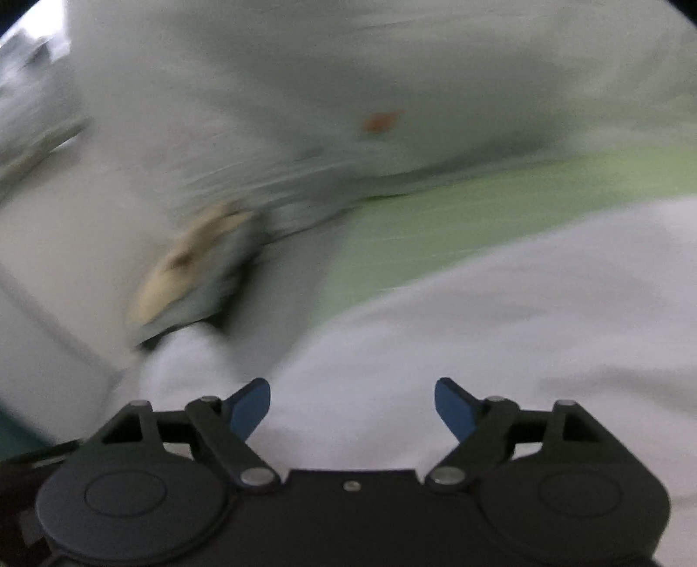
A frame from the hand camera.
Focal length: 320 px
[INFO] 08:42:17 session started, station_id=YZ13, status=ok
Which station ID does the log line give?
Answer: The log line gives the station ID as YZ13.
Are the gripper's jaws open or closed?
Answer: They are open.
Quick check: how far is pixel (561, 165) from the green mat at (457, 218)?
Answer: Around 19.7 cm.
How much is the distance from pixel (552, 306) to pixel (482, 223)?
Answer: I get 17.8 cm.
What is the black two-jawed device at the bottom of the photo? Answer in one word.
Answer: Gripper
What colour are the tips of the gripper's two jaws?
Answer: The tips of the jaws are blue.
